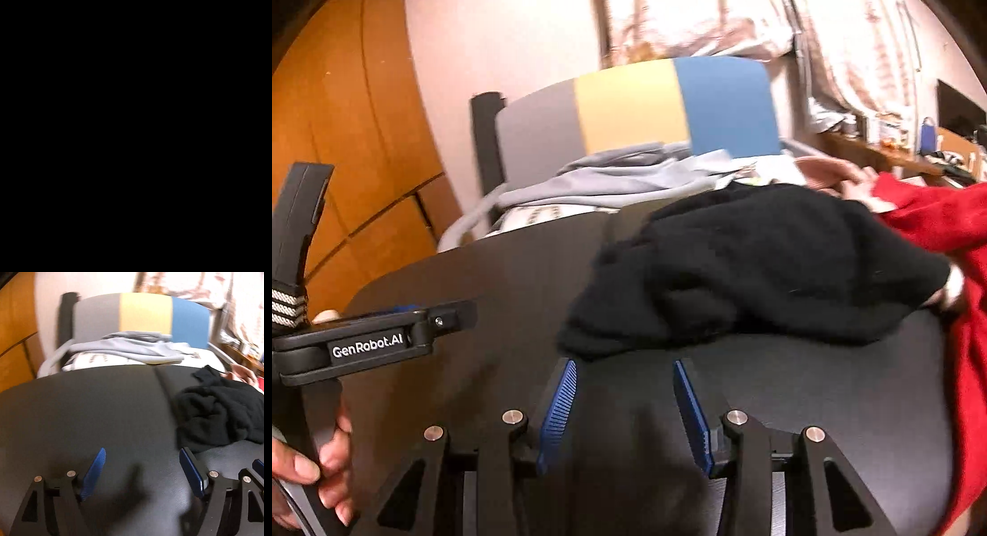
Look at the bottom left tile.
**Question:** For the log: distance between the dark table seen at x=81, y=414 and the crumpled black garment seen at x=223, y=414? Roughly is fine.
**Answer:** about 293 mm

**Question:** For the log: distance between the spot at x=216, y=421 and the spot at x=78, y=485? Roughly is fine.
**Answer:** about 223 mm

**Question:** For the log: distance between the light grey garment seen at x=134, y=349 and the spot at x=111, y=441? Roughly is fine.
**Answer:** about 616 mm

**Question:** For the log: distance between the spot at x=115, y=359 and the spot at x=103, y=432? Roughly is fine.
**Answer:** about 535 mm

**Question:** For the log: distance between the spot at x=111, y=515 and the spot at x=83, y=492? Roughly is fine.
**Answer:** about 120 mm

